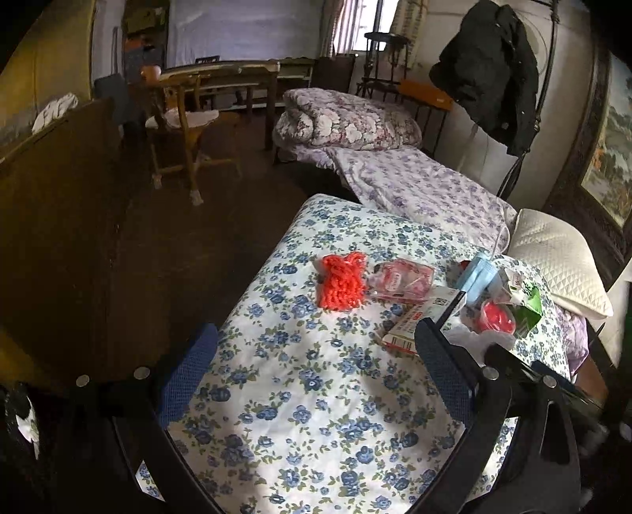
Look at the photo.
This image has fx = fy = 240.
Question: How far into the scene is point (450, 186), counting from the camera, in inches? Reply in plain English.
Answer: Point (450, 186) is at a depth of 40.3 in.

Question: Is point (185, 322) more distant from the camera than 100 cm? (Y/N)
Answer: N

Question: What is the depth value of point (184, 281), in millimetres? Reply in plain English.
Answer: The distance from the camera to point (184, 281) is 860 mm.

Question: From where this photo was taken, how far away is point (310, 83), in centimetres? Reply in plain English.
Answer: Point (310, 83) lies at roughly 281.8 cm from the camera.

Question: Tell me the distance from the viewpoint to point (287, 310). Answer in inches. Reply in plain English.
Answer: The camera is separated from point (287, 310) by 9.3 in.

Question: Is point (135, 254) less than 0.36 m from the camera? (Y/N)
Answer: N

